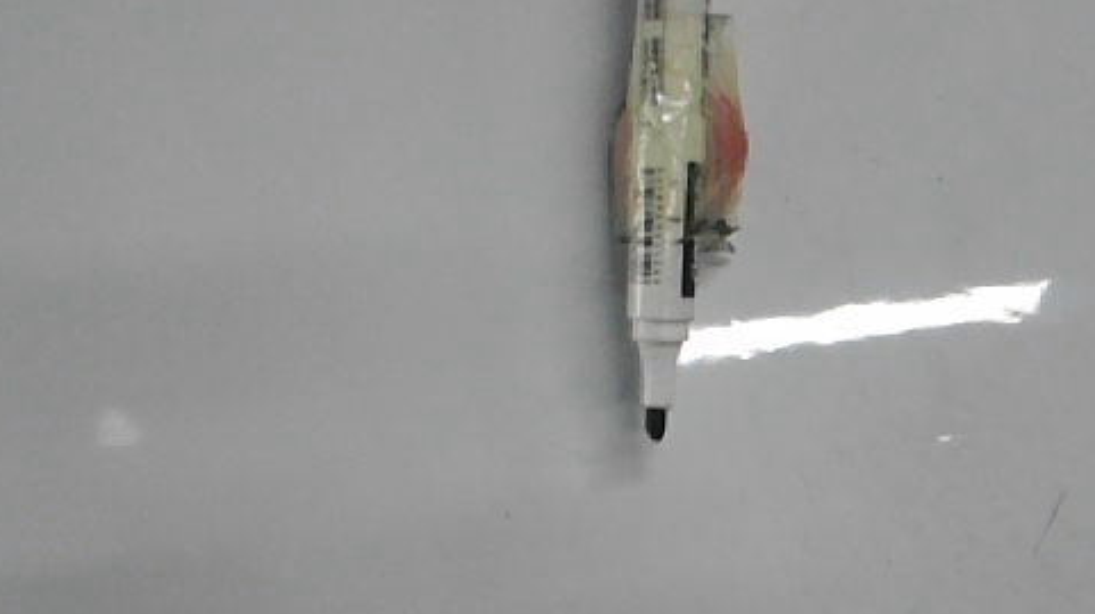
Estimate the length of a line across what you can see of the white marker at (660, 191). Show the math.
Physical span: about 2.9 cm
Endpoints: (613, 191), (743, 191)
Apparent span = 743 - 613 = 130 px
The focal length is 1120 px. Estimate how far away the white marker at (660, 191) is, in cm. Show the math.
Depth = focal length * physical span / apparent span = 1120 * 2.9 / 130 = 25.0 cm
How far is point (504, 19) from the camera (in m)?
0.251
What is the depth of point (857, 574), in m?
0.264
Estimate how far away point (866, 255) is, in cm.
25.8
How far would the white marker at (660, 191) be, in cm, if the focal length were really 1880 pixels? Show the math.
Depth = focal length * physical span / apparent span = 1880 * 2.9 / 130 = 41.9 cm
